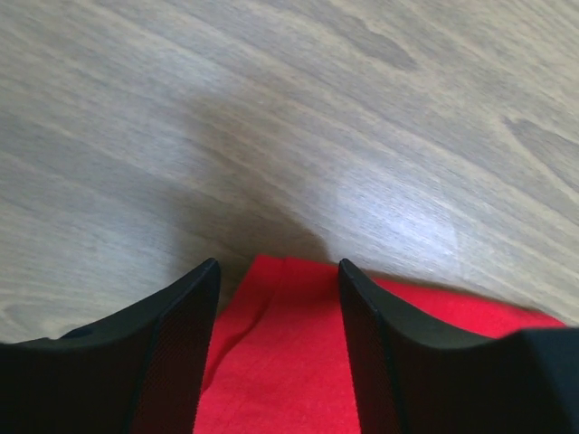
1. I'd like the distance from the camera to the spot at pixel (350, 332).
Close to 122 mm.
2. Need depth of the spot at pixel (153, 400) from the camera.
Around 80 mm.
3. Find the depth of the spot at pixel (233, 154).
Approximately 143 mm.
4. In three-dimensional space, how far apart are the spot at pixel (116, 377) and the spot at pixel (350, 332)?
I'd say 79 mm.
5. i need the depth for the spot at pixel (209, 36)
Roughly 131 mm from the viewpoint.
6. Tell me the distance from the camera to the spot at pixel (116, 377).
The camera is 64 mm from the spot at pixel (116, 377).
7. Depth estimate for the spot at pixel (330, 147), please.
Roughly 148 mm from the viewpoint.
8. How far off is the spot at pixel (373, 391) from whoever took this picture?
Somewhere near 88 mm.
